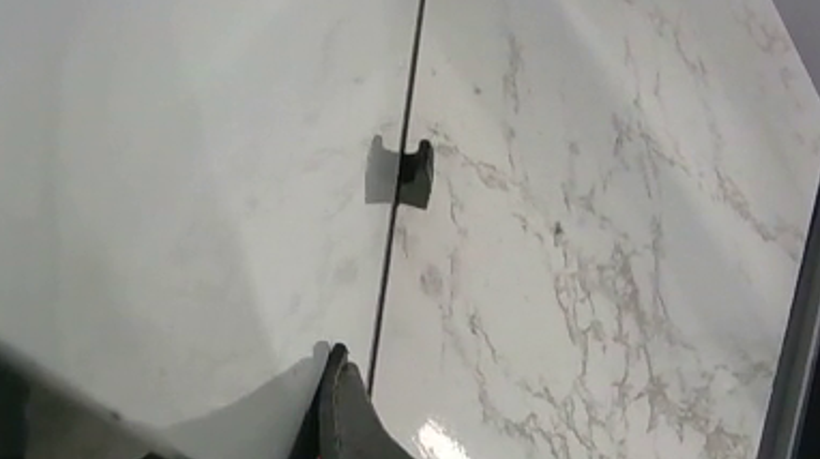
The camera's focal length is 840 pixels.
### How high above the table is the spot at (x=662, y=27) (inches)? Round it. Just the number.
0

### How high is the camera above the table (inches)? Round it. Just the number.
9

